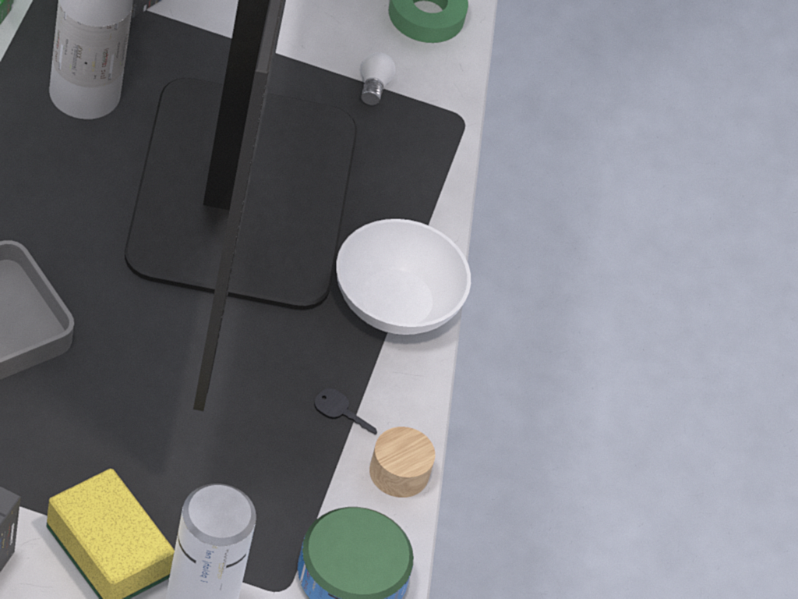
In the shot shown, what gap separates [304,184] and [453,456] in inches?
29.61

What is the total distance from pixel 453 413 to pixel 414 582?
942 mm

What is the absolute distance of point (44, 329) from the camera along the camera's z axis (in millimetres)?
2398

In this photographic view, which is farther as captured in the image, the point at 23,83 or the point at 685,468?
the point at 685,468

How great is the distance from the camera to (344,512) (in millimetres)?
2299

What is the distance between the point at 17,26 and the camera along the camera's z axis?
259.4 cm

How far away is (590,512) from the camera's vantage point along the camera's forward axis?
3.200 metres

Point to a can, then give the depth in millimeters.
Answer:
(355, 556), 2276 millimeters

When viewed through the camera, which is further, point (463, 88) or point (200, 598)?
point (463, 88)

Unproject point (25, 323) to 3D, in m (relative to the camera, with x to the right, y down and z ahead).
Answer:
(-0.296, 0.019, 2.399)

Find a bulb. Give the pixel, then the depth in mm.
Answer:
(376, 76), 2592 mm

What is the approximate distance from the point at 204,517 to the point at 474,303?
1.218 m

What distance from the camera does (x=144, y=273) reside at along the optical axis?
8.009 feet

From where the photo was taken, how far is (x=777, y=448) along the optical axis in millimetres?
3291

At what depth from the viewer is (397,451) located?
2350 mm

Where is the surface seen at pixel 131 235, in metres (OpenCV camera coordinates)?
(-0.218, -0.052, 2.461)

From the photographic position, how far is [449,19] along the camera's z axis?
2654 millimetres

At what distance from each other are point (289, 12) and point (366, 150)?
167 mm

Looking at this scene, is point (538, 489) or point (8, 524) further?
point (538, 489)
